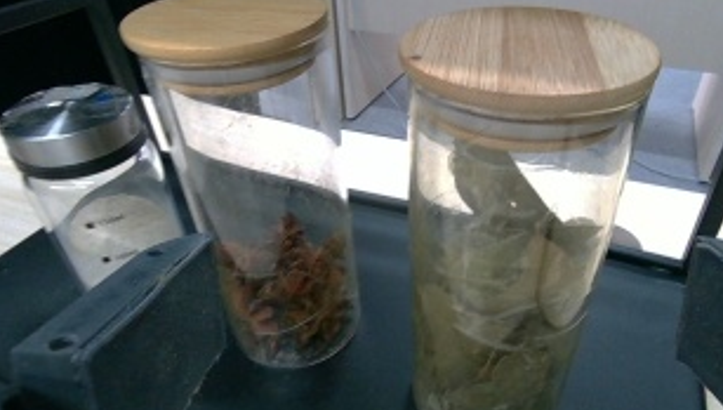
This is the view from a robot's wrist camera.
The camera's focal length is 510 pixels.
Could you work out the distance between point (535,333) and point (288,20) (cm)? 12.9cm
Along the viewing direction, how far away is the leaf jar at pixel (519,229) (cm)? 13.4cm
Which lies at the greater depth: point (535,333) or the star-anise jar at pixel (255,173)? the star-anise jar at pixel (255,173)
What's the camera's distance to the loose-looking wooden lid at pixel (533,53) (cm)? 12.8cm
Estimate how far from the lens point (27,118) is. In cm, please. 23.2cm
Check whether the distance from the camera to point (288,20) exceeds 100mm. yes
